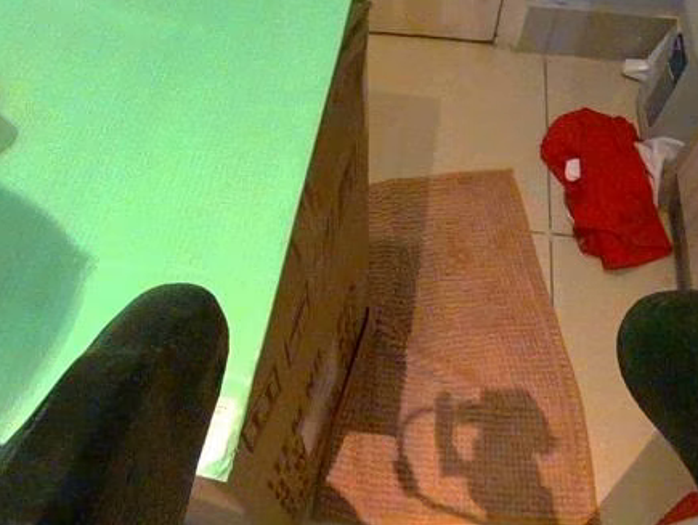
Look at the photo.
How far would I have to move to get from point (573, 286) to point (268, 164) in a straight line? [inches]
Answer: 27in.
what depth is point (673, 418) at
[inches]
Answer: 3in.
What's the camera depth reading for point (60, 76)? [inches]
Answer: 13in.
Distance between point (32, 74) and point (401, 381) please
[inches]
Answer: 24in.
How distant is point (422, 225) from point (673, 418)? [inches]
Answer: 33in.
